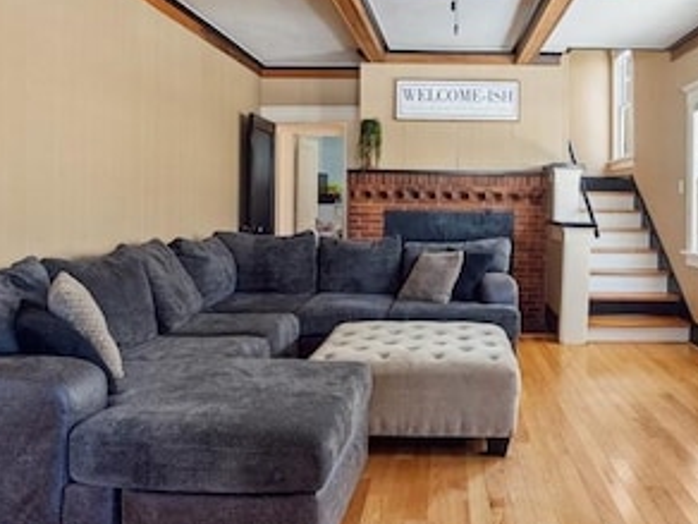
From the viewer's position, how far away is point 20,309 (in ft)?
8.88

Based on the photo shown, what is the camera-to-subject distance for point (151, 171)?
15.9 feet

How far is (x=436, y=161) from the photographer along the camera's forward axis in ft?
20.8

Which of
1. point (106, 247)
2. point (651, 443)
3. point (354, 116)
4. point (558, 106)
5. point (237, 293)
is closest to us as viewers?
point (651, 443)

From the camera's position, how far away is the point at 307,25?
5.54 meters

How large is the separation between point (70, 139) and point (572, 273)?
147 inches

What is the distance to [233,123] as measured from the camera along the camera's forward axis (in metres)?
6.52

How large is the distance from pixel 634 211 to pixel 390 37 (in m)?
3.17

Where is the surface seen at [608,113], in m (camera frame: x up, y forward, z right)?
(1.94, 8.19, 3.40)

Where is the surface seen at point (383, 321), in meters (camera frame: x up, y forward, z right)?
(-0.37, 4.28, 0.25)

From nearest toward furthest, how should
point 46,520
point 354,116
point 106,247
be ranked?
1. point 46,520
2. point 106,247
3. point 354,116

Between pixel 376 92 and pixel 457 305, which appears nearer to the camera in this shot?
pixel 457 305

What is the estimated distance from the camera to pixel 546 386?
166 inches

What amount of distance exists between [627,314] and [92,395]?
4.72 metres

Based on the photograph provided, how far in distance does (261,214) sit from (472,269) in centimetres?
289

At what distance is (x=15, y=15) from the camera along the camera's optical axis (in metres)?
3.33

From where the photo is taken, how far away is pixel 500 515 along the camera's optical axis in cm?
251

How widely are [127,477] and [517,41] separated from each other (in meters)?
4.85

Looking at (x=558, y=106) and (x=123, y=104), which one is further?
(x=558, y=106)

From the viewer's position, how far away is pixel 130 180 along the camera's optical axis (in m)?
4.52

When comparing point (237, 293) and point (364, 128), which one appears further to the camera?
point (364, 128)

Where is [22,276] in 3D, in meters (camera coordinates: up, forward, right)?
(-0.05, 3.04, -1.33)

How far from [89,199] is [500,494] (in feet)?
9.13
